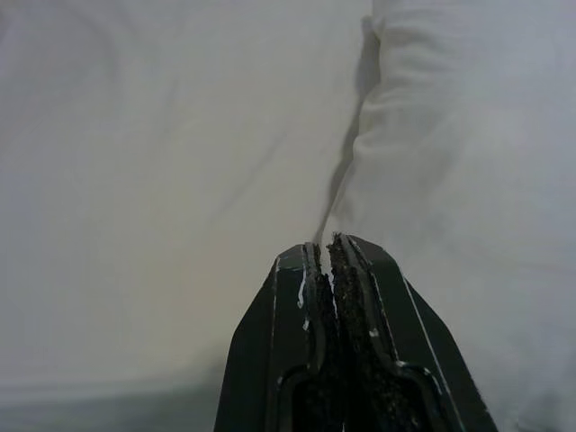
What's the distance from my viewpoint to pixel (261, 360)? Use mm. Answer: Approximately 63 mm.
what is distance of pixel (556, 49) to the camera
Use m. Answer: Estimated at 0.302 m.
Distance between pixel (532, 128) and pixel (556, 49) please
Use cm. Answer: Straight line: 9.8 cm.
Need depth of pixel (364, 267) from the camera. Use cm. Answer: The camera is 7.8 cm from pixel (364, 267).
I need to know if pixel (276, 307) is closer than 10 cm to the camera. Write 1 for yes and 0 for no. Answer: 1
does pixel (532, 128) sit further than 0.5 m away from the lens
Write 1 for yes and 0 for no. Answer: 0
